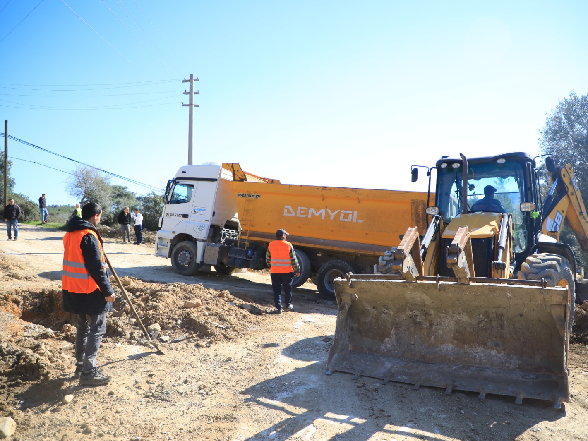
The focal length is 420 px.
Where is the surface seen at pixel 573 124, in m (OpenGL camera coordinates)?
(10.52, 3.61, -15.37)

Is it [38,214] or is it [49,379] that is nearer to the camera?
[49,379]

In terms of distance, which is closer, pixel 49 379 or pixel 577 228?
pixel 49 379

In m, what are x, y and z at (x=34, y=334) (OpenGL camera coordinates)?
(-3.35, -1.47, -5.54)

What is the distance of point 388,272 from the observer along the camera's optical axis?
5.39m

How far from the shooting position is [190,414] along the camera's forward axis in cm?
355

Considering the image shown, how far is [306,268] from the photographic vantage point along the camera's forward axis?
10120 millimetres

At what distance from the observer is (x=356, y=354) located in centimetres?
461

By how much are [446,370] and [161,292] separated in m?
4.61

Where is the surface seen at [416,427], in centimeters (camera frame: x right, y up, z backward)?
(99, -168, -336)

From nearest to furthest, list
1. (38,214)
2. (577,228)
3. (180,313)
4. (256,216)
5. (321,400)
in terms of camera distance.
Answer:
(321,400) → (180,313) → (577,228) → (256,216) → (38,214)

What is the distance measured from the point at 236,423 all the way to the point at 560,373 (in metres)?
2.91

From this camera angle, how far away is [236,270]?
13.4 m

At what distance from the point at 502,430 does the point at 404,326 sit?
1.42 meters

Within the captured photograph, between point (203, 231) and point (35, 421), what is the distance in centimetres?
808

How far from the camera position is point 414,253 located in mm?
4661

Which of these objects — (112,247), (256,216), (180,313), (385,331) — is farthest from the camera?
(112,247)

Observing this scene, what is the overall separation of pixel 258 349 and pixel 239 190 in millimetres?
6314

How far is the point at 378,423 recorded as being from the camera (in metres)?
3.43

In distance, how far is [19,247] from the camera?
1336cm

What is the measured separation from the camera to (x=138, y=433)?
3232mm

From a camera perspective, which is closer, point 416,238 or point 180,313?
point 416,238

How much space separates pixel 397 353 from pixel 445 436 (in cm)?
128
